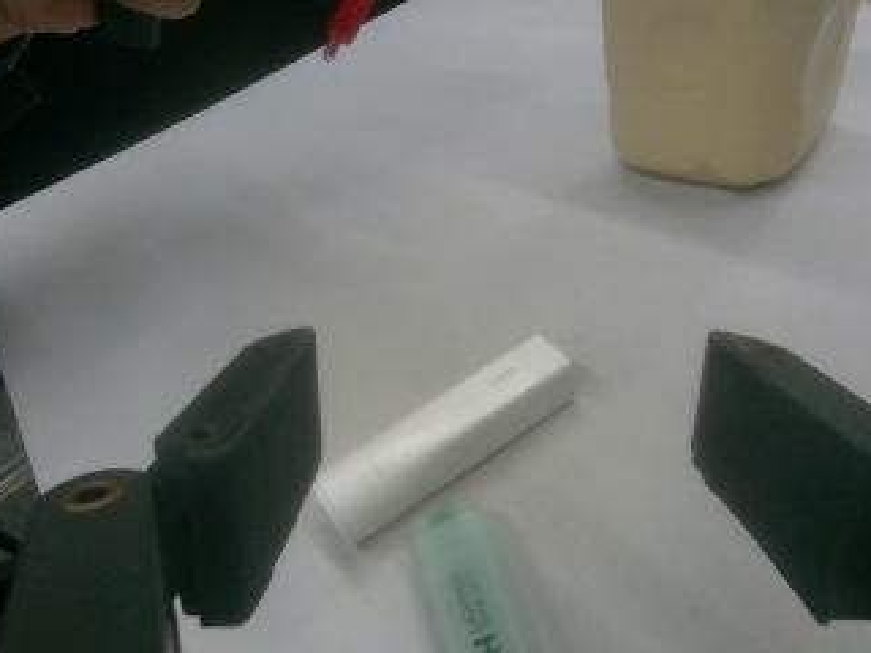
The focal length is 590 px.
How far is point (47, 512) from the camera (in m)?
0.061
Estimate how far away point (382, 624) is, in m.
0.165
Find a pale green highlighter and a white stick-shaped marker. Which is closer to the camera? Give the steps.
Pale green highlighter: at (469, 591), depth ≈ 15.0 cm
White stick-shaped marker: at (450, 420), depth ≈ 18.3 cm
Depths: 15.0 < 18.3
Answer: pale green highlighter
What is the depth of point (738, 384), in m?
0.088
